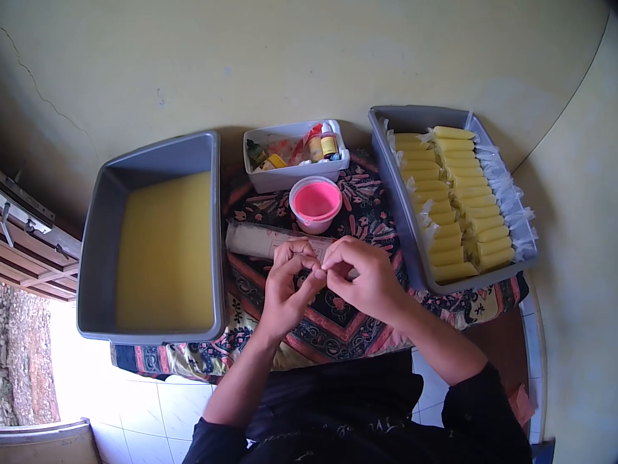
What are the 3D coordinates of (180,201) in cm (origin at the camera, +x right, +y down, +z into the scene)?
(-28.6, -7.0, 51.9)

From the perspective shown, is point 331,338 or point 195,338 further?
point 331,338

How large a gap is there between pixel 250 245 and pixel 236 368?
223 millimetres

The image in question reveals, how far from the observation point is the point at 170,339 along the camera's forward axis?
302 millimetres

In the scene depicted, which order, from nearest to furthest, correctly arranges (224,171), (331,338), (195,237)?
(331,338), (195,237), (224,171)

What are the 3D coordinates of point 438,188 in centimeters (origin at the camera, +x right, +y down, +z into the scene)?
(27.1, -9.1, 48.3)

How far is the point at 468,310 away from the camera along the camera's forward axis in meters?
0.444

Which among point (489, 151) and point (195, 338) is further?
point (489, 151)

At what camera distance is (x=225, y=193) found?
524 millimetres

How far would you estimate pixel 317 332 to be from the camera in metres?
0.429

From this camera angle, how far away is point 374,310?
0.969ft

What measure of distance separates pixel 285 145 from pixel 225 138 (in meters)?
0.132

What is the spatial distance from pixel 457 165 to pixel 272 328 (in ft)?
1.664

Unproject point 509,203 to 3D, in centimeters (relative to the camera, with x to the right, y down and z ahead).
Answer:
(44.0, -6.4, 43.0)

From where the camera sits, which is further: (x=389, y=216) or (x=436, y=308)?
(x=389, y=216)

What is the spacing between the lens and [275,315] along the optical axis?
31.0 cm

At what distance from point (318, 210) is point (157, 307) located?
358mm

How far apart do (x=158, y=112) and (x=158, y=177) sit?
17.1 cm

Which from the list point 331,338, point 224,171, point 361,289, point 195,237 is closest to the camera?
point 361,289

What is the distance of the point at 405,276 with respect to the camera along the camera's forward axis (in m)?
0.468

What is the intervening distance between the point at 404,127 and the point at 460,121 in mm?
168

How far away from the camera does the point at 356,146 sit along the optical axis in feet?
1.911

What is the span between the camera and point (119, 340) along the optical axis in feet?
0.970
